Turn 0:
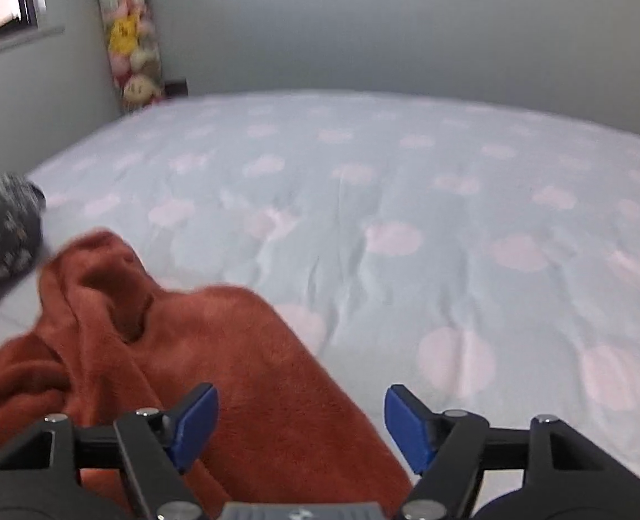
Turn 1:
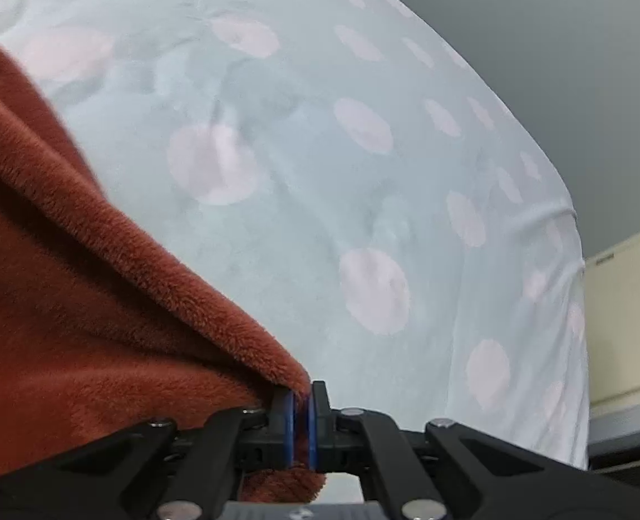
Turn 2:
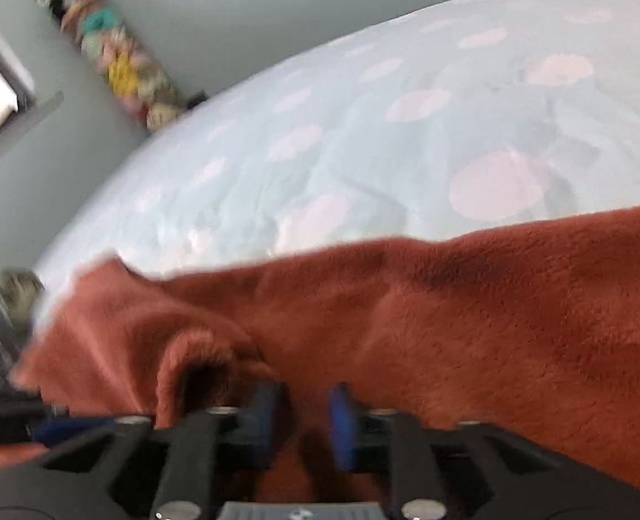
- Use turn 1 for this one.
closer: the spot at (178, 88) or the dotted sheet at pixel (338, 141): the spot at (178, 88)
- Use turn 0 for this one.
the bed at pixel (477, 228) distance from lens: 0.48 metres
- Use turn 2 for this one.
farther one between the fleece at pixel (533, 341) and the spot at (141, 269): the spot at (141, 269)
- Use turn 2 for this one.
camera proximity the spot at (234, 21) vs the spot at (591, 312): the spot at (591, 312)
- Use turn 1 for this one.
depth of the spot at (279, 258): 0.28 metres
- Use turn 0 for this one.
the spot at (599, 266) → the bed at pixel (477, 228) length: 0.16 metres
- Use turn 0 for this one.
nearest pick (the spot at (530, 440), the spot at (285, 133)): the spot at (530, 440)
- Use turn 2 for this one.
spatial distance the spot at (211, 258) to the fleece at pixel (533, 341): 0.32 metres
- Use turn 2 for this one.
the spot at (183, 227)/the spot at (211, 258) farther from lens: the spot at (183, 227)
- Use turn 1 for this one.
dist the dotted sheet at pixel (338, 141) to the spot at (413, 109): 0.18 metres
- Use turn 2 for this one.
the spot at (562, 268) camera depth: 0.15 metres
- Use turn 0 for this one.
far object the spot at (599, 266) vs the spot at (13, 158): the spot at (13, 158)
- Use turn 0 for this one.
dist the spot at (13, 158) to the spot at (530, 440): 2.03 metres
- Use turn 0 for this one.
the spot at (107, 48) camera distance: 1.85 metres
